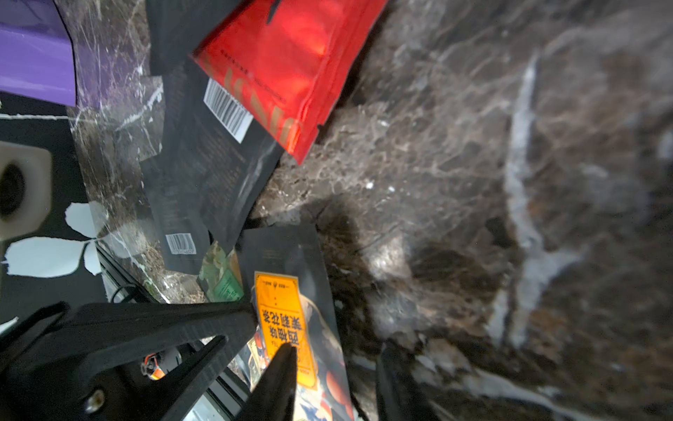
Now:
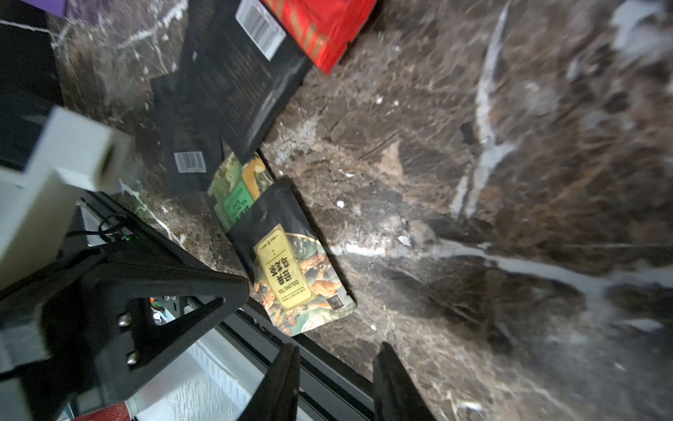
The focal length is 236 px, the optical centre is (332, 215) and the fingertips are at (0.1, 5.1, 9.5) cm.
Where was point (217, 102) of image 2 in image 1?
[196, 186]
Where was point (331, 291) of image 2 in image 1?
[339, 397]
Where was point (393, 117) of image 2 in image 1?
[389, 205]
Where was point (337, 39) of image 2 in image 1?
[306, 121]
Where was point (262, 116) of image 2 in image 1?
[240, 201]
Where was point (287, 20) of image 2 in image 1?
[249, 104]
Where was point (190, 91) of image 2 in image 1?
[173, 173]
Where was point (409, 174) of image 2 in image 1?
[420, 278]
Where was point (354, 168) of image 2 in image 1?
[349, 263]
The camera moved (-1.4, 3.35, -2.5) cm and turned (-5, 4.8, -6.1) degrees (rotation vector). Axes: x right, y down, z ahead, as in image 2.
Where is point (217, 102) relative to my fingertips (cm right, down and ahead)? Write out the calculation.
In image 1: (196, 186)
Lens distortion: small
With the camera's turn undone = (196, 186) rotated by (5, -4.8, 6.1) degrees = (171, 146)
Shift in x = 171 - 217 = -46 px
Pixels from centre = 171 - 332 = -161 px
Depth = (focal length · move right - pixels from centre · move ahead) / shift = (236 · (-1.4) - (-161) · (-2.5)) / (-46) = (-330.4 - 402.5) / (-46) = -732.9 / (-46) = 15.9 cm
Right of the camera ≈ -7.8 cm
Down from the camera ≈ -7.1 cm
Offset = (right, down, depth) - fingertips = (-7.8, -7.1, 15.9) - (0.1, 5.1, 9.5) = (-7.9, -12.2, 6.4) cm
Between the fingers? no
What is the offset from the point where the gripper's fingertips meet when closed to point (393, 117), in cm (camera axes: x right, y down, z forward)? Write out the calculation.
In image 1: (389, 205)
Lens distortion: small, but non-square pixels can throw off triangulation
Depth ≈ 10.9 cm
Right of the camera ≈ 2.8 cm
Down from the camera ≈ -4.2 cm
Offset = (right, down, depth) - fingertips = (2.8, -4.2, 10.9) - (0.1, 5.1, 9.5) = (2.7, -9.3, 1.4) cm
Between the fingers? no
